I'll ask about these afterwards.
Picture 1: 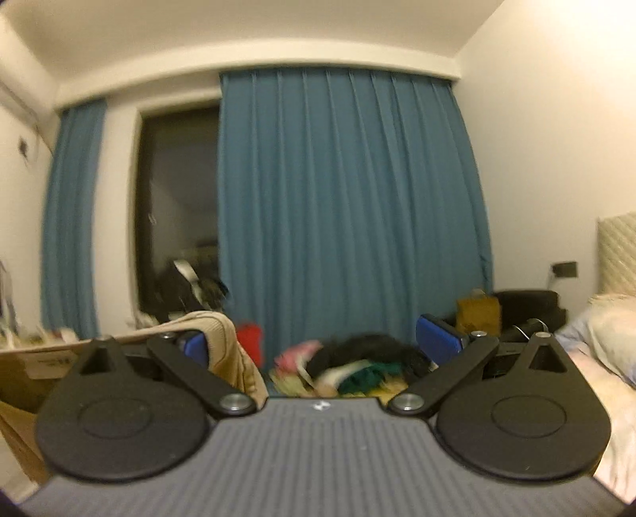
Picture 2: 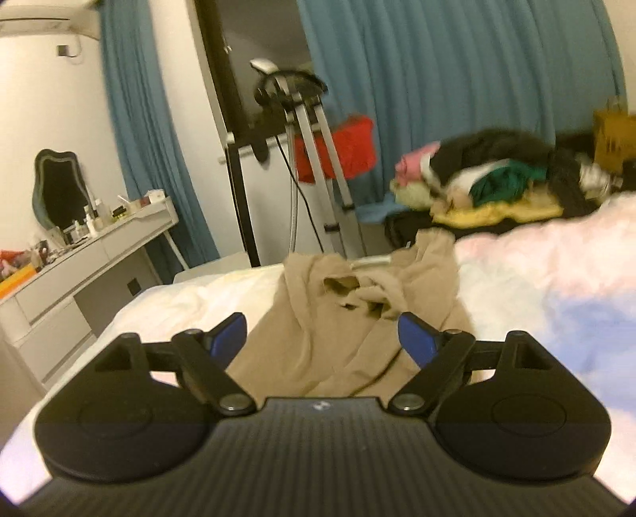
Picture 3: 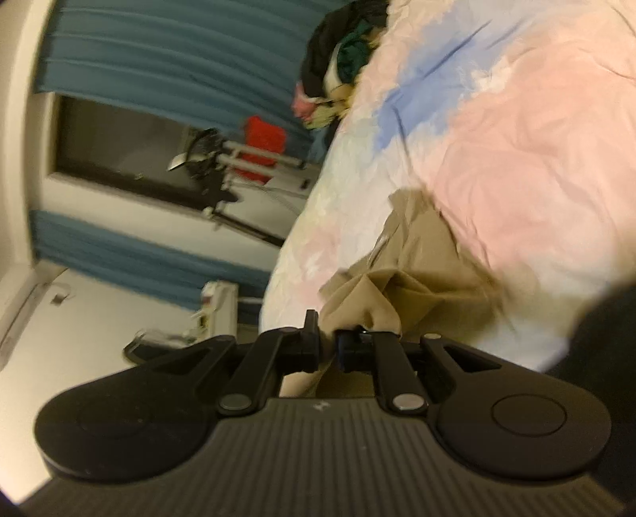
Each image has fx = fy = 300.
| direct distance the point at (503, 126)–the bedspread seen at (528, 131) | 0.04 metres |
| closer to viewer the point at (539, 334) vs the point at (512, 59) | the point at (539, 334) |
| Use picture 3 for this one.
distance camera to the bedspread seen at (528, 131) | 0.23 metres |
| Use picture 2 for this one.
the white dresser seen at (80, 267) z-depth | 0.96 metres |
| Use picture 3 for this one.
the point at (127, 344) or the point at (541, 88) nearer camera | the point at (541, 88) |
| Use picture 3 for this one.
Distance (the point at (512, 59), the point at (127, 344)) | 2.39 metres |
